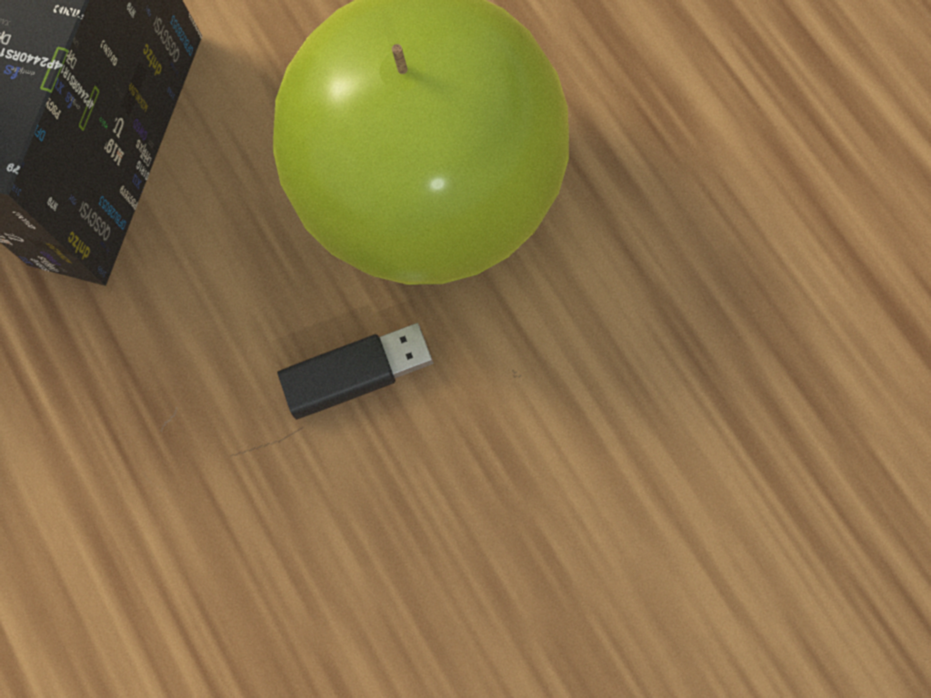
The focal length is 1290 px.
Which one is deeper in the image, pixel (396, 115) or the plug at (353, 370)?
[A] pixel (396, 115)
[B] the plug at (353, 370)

[B] the plug at (353, 370)

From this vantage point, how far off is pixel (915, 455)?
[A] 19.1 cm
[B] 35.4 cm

[B] 35.4 cm

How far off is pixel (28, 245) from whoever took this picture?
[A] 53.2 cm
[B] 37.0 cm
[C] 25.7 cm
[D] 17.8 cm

[B] 37.0 cm

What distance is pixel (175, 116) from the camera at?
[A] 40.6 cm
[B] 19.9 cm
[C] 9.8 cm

[A] 40.6 cm

